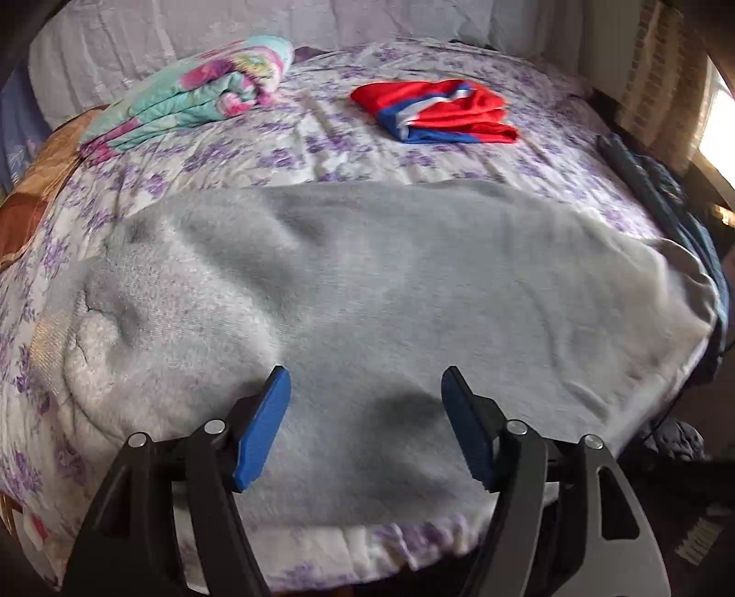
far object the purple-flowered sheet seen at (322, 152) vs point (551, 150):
Point (551, 150).
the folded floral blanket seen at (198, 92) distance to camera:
31 cm.
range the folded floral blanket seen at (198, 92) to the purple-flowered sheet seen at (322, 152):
30 cm.
